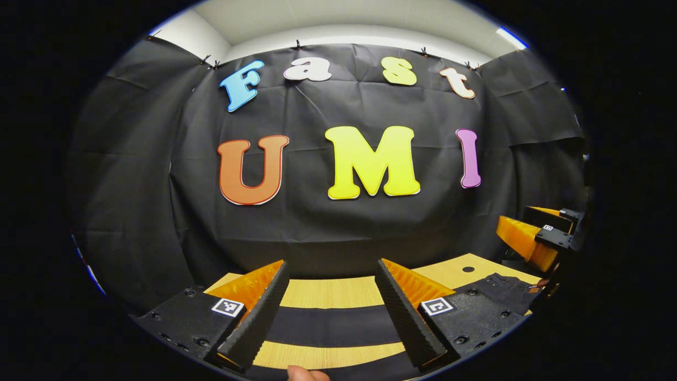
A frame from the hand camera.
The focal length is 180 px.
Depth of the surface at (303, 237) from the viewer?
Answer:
0.524 metres
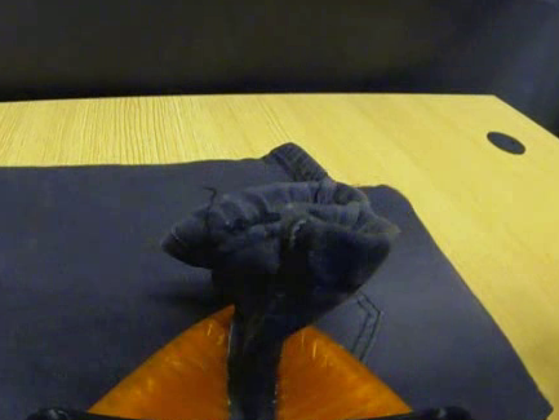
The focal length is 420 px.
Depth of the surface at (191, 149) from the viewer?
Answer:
0.332 metres
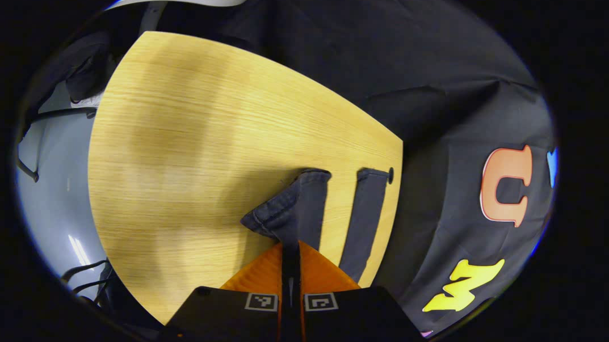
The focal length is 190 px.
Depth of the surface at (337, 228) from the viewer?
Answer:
0.335 metres
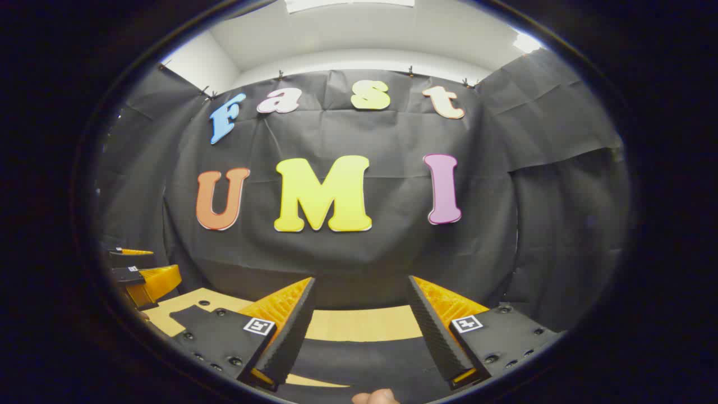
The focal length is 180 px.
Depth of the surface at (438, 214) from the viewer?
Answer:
0.634 metres
